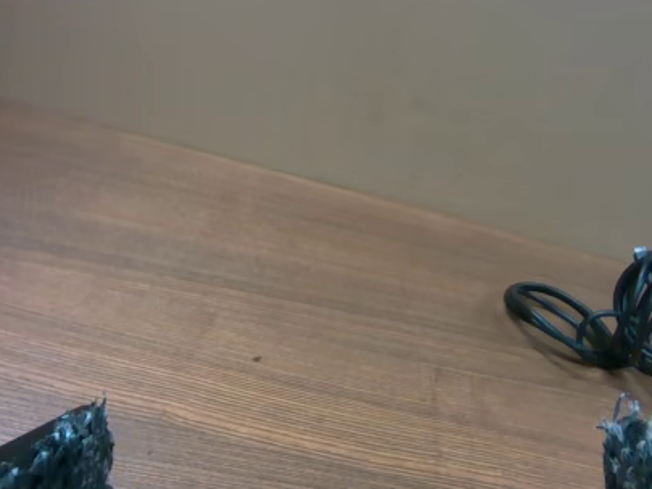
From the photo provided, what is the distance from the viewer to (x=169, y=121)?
61.5 cm

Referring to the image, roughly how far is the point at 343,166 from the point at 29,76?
1.195ft

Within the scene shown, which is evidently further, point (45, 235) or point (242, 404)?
point (45, 235)

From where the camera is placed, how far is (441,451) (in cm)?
31.4

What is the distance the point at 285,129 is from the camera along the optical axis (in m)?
0.604

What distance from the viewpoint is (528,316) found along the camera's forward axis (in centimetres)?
44.2

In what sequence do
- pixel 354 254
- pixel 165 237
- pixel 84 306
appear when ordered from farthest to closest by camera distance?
pixel 354 254, pixel 165 237, pixel 84 306

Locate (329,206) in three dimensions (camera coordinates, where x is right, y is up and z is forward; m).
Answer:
(0.005, 0.041, 0.574)

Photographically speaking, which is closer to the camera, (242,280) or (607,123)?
(242,280)

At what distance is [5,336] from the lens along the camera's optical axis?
1.065ft

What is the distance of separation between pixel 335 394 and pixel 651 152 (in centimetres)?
47.2

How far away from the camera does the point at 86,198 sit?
1.568ft

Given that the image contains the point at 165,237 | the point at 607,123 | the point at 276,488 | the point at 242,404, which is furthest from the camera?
the point at 607,123

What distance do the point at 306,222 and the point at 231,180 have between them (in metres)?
0.105

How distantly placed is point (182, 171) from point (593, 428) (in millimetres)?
454

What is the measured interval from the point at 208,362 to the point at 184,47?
379 millimetres

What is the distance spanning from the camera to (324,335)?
387 mm

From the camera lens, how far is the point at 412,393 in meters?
0.353

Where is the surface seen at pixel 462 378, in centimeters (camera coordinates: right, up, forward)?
(10.1, -9.9, 37.7)

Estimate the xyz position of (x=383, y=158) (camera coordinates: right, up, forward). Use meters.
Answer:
(0.068, 0.099, 0.605)

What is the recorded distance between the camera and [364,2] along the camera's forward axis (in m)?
0.532

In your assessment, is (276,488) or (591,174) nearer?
(276,488)

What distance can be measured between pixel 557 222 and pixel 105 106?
1.797 feet
